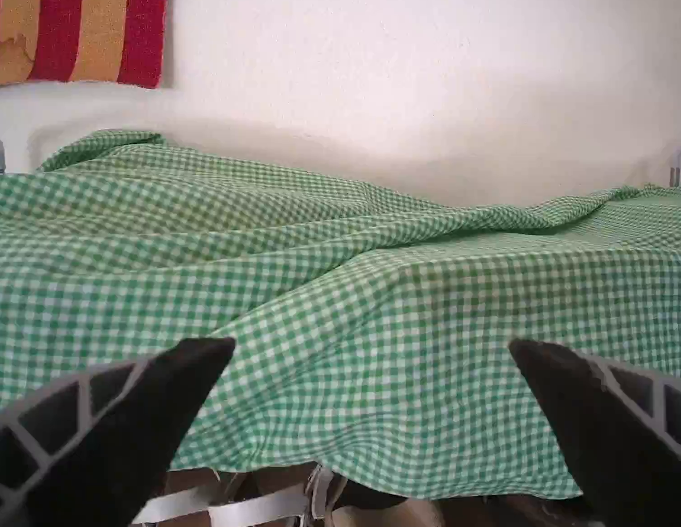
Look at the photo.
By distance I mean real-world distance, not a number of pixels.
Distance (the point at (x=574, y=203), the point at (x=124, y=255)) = 0.445 m
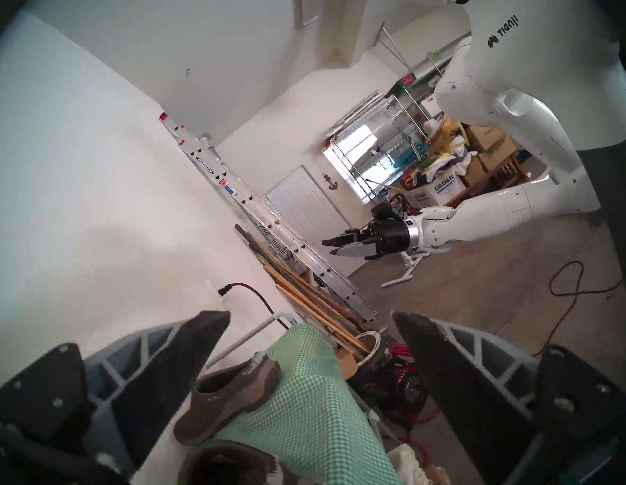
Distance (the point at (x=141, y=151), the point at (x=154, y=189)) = 0.338 m
